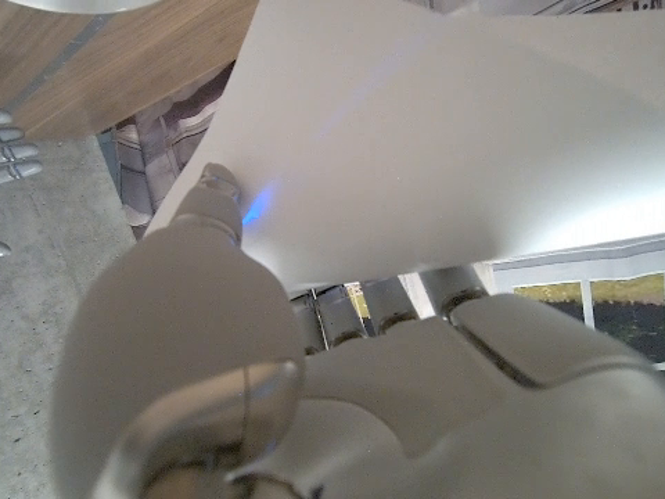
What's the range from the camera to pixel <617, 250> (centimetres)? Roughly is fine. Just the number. 45
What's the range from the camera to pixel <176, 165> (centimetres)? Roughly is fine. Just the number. 71
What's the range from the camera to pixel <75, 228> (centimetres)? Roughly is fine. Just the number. 69
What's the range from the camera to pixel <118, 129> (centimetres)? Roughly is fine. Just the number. 72
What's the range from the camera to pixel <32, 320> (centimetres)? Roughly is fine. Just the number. 61
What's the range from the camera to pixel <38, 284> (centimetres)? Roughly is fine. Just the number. 62
